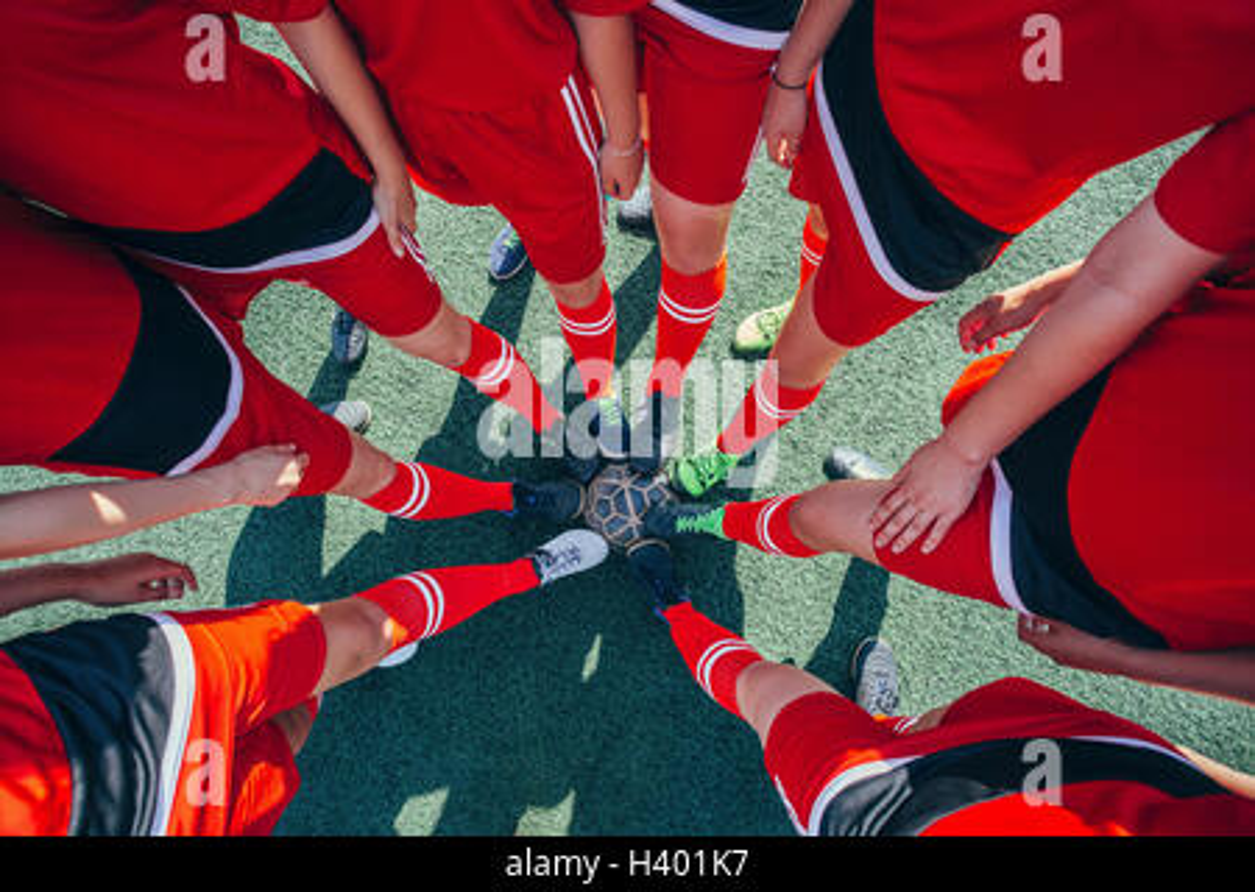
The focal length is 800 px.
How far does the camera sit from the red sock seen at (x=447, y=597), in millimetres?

I'd say 1551 mm.

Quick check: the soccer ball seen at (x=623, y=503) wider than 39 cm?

No.

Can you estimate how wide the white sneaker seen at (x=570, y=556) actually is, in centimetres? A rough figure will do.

8 cm wide.

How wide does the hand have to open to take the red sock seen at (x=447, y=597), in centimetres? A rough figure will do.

Around 11 cm across.

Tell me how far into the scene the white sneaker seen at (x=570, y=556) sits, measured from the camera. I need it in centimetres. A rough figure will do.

The white sneaker seen at (x=570, y=556) sits about 170 cm away.

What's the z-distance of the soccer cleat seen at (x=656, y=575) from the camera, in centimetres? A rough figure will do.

The camera is 169 cm from the soccer cleat seen at (x=656, y=575).

